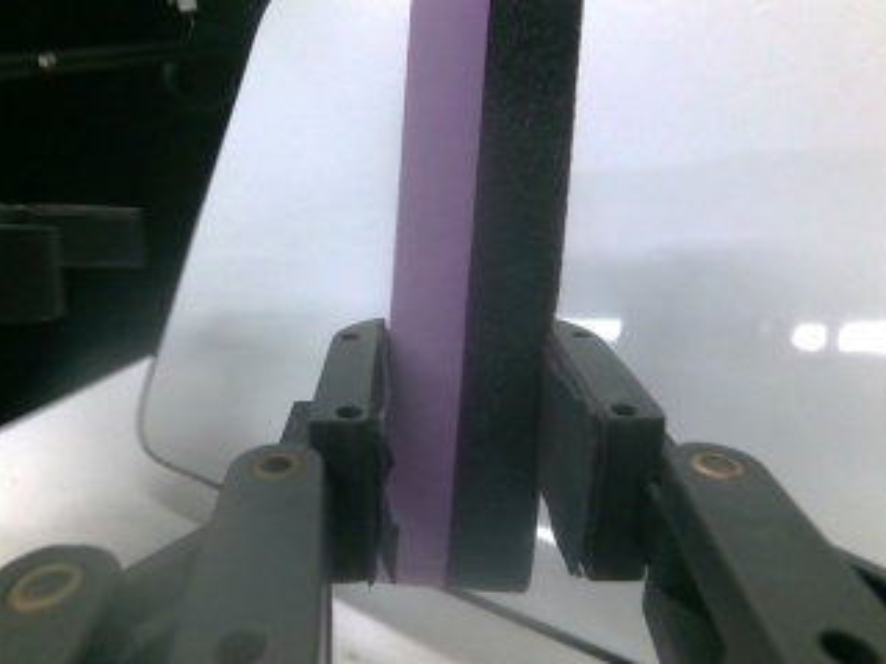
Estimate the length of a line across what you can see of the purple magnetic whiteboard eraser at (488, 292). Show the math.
True size ≈ 2.4 cm
Endpoints: (394, 286), (557, 297)
Size in the image = √((557 − 394)² + (297 − 286)²) = 163 px
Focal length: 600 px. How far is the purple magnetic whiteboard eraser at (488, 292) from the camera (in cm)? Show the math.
Distance = focal length × true size / size in the image = 600 × 2.4 / 163 = 8.8 cm
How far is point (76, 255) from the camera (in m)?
0.237
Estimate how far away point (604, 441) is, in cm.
6.9
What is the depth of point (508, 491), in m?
0.092
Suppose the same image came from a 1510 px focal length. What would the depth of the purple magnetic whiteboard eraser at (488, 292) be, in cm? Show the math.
Distance = focal length × true size / size in the image = 1510 × 2.4 / 163 = 22.2 cm
